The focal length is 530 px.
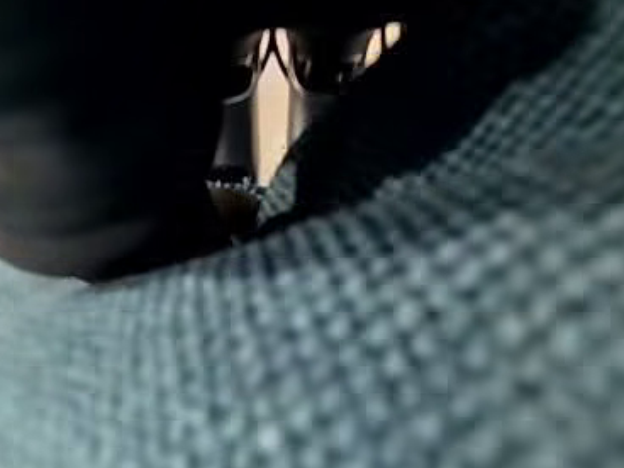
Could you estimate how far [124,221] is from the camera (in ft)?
0.209

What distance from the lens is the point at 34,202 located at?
2.22 inches

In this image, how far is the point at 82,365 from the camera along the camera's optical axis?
0.065 metres

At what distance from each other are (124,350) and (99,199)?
1.9cm

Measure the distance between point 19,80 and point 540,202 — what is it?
0.165 feet

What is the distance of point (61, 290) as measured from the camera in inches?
3.03

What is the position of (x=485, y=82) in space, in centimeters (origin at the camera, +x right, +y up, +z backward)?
(1.9, 1.7, -7.1)

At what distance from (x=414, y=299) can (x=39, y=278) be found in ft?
0.197

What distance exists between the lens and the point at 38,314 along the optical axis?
0.077 m

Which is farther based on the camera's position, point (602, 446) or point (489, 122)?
point (489, 122)

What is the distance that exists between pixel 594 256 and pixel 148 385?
4.6cm

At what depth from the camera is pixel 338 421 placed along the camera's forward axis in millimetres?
49

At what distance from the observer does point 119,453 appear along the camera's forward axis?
0.054 meters

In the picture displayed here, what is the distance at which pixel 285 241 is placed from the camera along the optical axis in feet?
0.226

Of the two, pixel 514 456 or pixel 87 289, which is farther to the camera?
pixel 87 289

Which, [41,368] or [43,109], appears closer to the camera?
[43,109]

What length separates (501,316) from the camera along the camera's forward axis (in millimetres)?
53

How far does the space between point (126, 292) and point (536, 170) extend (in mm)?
51

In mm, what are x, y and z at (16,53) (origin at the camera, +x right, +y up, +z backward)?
(-25, 15, -44)

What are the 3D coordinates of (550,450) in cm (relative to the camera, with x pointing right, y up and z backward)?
(1.9, -1.8, -4.6)

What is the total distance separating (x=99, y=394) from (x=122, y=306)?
0.50 inches
